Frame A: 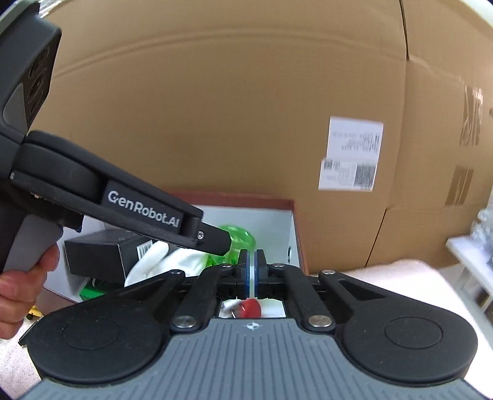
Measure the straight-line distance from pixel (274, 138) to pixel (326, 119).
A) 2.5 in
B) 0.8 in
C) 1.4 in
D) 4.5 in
A) 2.5 in
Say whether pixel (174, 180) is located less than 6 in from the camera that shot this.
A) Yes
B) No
B) No
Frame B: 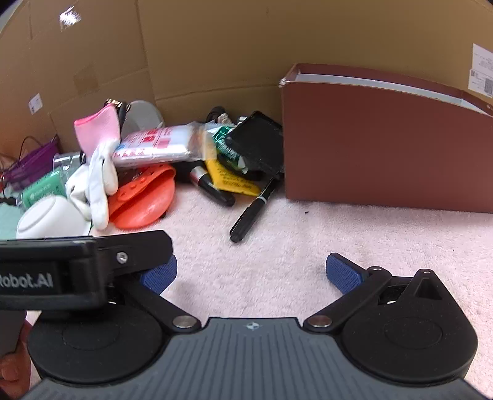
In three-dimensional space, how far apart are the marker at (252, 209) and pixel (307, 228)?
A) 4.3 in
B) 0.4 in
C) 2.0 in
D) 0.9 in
C) 2.0 in
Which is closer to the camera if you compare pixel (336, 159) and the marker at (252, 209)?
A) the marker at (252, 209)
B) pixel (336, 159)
B) pixel (336, 159)
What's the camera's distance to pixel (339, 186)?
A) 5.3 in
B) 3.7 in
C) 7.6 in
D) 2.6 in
C) 7.6 in
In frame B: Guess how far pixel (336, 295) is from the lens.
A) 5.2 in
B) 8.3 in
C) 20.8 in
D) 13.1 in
A) 5.2 in
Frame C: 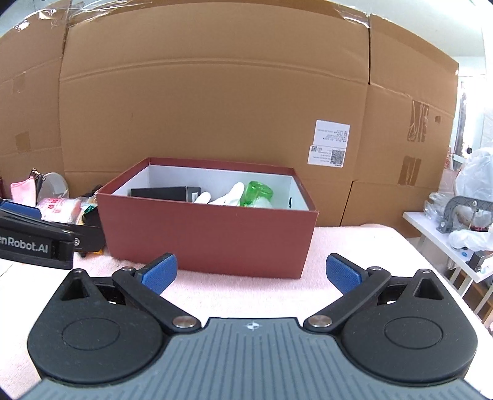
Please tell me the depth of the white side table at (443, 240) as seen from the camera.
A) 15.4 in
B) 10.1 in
A) 15.4 in
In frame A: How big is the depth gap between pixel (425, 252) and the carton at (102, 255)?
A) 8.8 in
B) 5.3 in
B) 5.3 in
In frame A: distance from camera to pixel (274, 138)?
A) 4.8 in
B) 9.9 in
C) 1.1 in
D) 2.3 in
B) 9.9 in
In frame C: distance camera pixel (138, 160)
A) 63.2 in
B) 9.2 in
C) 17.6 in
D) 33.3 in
C) 17.6 in
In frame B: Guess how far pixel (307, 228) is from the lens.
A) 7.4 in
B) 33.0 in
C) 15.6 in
A) 7.4 in
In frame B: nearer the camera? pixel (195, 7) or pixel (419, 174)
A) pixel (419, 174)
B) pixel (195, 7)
A) pixel (419, 174)
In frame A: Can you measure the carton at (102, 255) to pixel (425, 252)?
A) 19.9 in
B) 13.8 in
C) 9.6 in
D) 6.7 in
A) 19.9 in
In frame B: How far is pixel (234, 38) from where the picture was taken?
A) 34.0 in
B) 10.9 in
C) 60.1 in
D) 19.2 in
B) 10.9 in
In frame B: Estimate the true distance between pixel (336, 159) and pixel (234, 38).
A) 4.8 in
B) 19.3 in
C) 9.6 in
C) 9.6 in
